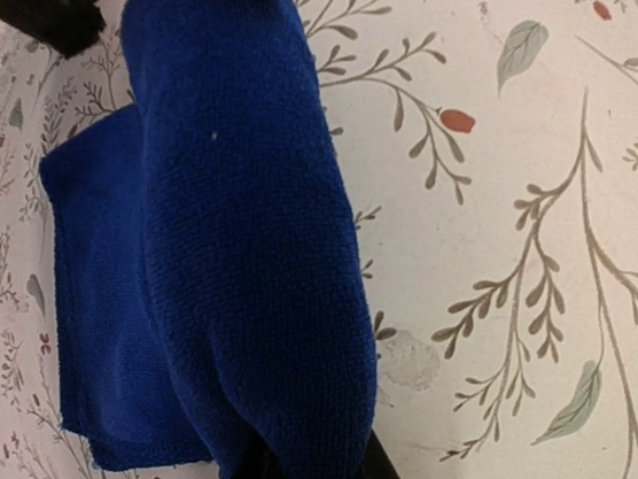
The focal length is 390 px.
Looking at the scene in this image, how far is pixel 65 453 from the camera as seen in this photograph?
15.7 centimetres

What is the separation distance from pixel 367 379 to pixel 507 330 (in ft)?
0.157

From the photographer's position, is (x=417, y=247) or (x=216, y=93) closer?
(x=216, y=93)

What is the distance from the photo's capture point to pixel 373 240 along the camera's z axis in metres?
0.114

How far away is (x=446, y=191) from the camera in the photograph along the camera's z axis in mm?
108

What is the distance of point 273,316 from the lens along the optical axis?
7.3 centimetres

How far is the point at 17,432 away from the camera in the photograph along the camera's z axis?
0.176m

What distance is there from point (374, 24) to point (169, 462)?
0.559 feet

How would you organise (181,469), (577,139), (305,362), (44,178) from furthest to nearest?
(44,178), (181,469), (577,139), (305,362)

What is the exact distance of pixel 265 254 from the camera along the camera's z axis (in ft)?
0.245

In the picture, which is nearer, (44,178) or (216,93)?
(216,93)

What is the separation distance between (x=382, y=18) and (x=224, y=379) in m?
0.121

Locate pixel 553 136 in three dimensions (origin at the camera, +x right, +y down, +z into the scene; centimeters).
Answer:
(6.8, -3.0, 9.7)

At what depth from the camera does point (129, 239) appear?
139mm

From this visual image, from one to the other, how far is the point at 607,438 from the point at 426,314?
69mm

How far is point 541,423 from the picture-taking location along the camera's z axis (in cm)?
9.1

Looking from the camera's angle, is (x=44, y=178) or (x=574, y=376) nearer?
(x=574, y=376)

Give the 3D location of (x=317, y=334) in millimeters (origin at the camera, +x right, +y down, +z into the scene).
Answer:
(0, 18, 73)

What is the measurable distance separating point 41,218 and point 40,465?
148mm

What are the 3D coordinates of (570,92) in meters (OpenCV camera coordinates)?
(0.076, -0.044, 0.096)

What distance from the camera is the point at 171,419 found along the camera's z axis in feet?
0.389

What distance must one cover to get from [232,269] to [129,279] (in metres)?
0.083

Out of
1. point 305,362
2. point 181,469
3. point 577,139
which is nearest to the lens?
point 305,362
